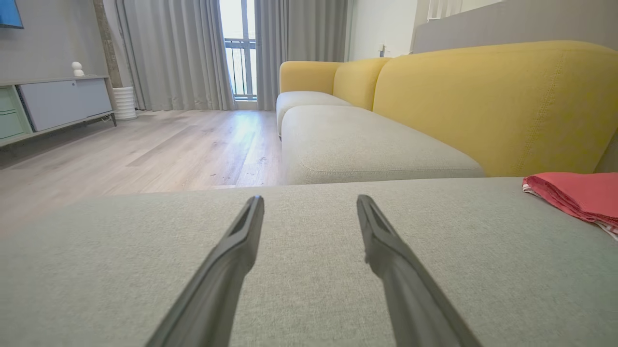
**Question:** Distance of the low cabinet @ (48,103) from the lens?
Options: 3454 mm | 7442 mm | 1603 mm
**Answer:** 1603 mm

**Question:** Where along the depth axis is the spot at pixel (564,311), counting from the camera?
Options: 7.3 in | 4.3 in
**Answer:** 7.3 in

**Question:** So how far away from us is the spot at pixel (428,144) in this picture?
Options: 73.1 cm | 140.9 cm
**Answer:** 73.1 cm

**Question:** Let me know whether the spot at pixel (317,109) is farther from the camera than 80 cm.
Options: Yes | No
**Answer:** Yes

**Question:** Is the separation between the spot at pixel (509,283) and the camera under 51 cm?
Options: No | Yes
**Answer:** Yes

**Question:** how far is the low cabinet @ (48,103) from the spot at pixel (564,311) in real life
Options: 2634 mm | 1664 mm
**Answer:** 2634 mm

